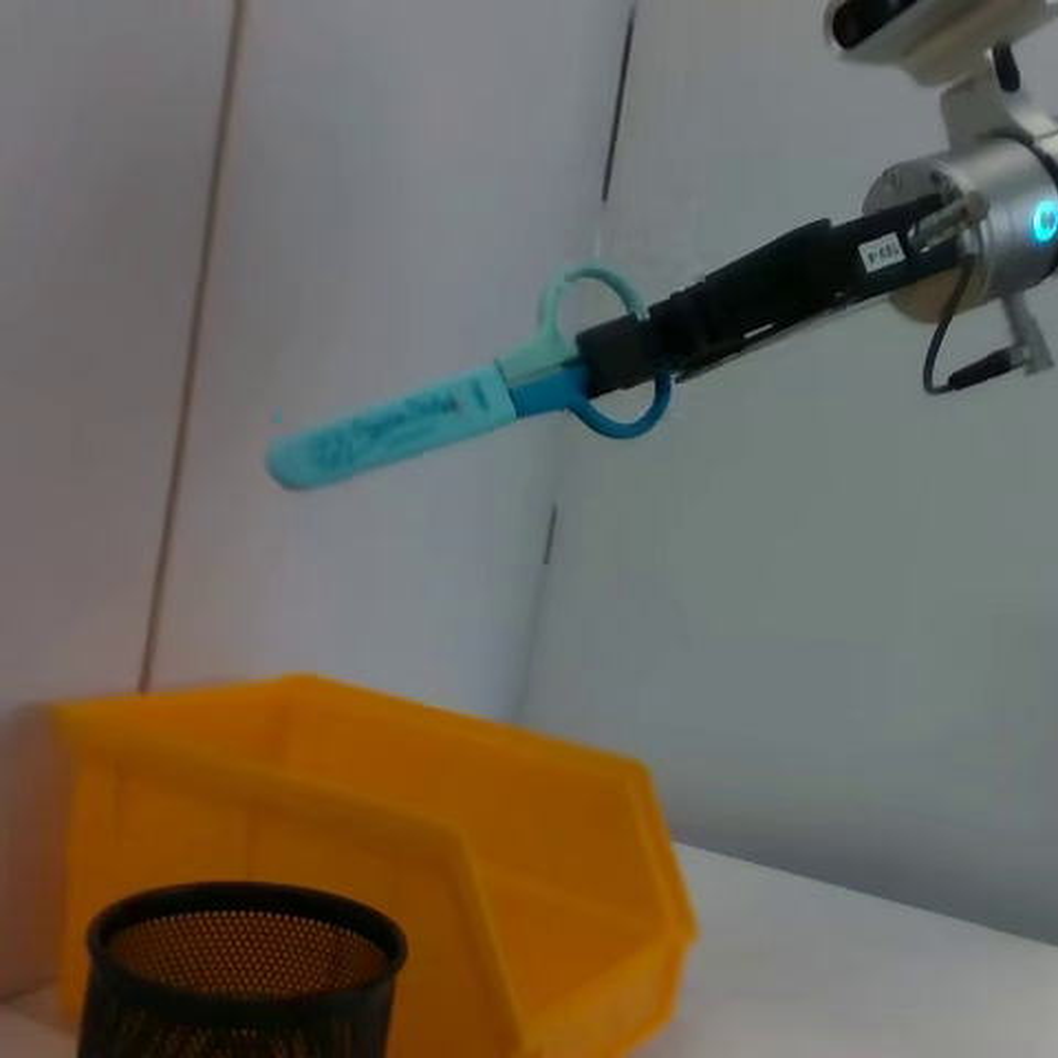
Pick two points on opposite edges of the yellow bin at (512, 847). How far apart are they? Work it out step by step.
Physical span ≈ 23.0 cm
Edges: (69, 867), (677, 867)
Apparent span = 677 - 69 = 608 px
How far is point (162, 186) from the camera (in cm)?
52.7
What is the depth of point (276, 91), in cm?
58.2
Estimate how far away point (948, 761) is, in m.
0.845
